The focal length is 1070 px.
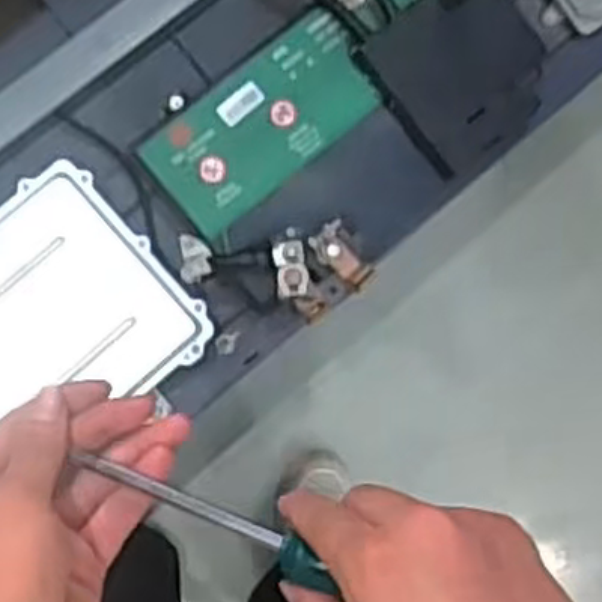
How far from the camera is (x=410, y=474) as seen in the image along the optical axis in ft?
4.488

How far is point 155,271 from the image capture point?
3.032 feet

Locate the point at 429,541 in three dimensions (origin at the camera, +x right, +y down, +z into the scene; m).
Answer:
(0.043, 0.080, 0.353)

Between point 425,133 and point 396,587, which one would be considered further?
point 425,133

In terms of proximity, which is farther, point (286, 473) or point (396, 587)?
point (286, 473)

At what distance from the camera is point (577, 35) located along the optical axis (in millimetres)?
1048

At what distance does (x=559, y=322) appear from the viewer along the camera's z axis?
138.3cm

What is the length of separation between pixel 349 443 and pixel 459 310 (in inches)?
8.68

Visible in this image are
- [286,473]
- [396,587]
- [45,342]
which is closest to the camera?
[396,587]

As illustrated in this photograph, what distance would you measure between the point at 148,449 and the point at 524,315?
1013 mm

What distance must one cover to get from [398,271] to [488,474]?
28.6 cm

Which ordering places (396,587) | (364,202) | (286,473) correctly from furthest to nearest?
(286,473), (364,202), (396,587)

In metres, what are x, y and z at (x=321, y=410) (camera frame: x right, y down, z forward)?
(0.027, 0.140, 1.374)

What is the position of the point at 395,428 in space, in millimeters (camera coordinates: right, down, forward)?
(121, 163, 1371)

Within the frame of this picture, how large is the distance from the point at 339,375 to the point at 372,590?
102.5 cm

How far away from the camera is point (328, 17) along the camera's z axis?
3.160 feet

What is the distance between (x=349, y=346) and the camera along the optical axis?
4.506 ft

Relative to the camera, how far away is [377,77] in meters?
0.964

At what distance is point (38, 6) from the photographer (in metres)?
0.998

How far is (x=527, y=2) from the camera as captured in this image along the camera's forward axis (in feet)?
3.477

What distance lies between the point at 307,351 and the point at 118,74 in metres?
0.497

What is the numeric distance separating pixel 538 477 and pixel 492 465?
8.2 centimetres

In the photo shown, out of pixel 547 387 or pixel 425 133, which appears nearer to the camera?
pixel 425 133
